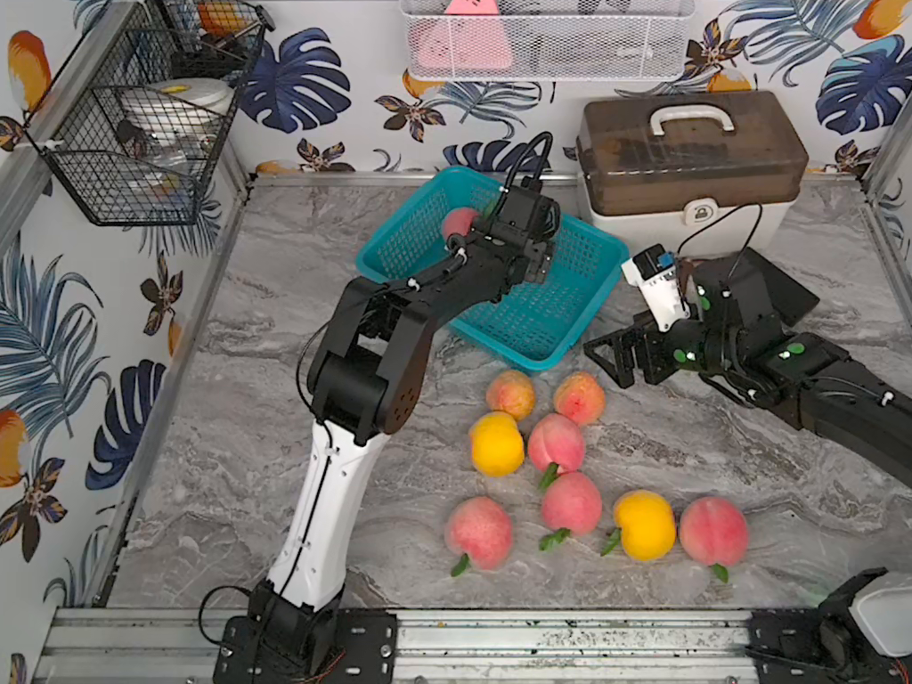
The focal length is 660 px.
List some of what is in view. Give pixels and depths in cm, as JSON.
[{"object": "pink triangle card", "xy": [463, 49], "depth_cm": 90.4}, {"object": "pink peach", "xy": [573, 502], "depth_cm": 80.6}, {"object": "yellow peach", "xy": [498, 447], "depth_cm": 85.8}, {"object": "pink peach", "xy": [712, 530], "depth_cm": 78.1}, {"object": "yellow peach front", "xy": [647, 522], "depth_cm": 80.2}]
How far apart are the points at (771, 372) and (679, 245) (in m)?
0.20
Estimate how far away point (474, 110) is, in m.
1.17
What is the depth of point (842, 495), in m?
0.88
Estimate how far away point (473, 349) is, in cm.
101.4
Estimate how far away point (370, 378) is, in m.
0.61
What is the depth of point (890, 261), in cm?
115.4
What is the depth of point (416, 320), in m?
0.61
